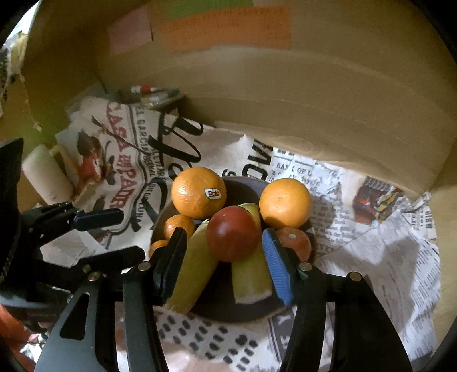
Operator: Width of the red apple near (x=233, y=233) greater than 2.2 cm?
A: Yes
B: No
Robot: A
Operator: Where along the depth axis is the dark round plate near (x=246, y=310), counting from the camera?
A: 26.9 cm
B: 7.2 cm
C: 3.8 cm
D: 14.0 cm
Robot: D
